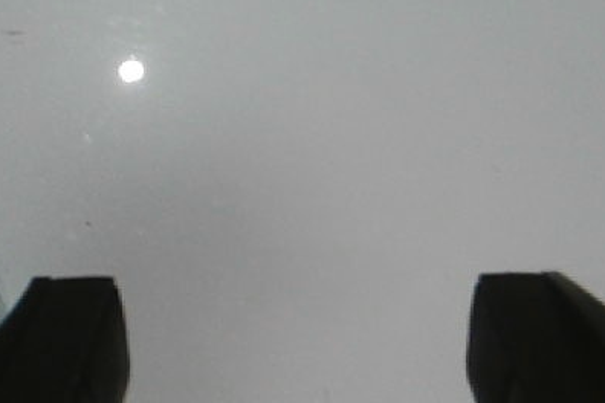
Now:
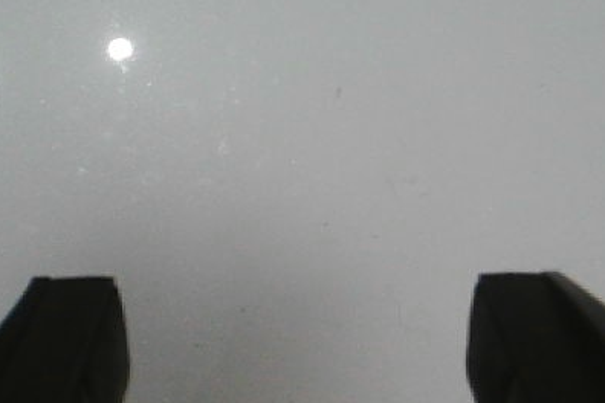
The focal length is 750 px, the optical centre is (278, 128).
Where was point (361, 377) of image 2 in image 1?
out of view
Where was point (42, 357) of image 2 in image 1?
on the gripper
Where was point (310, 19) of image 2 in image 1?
[309, 321]
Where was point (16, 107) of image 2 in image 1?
hidden
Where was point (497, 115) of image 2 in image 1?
out of view
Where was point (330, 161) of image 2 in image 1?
out of view
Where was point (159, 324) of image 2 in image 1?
out of view
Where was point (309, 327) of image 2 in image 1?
out of view
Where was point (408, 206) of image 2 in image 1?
out of view
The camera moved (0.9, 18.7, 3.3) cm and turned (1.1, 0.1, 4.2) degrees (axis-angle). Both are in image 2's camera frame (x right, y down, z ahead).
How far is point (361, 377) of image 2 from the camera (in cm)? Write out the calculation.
Match in image 1: out of view, so can't triangulate
Depth by eye ≈ 34.2 cm
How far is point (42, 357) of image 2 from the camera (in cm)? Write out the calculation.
Match in image 1: it moves with the camera, so can't triangulate
Depth by eye ≈ 9.1 cm
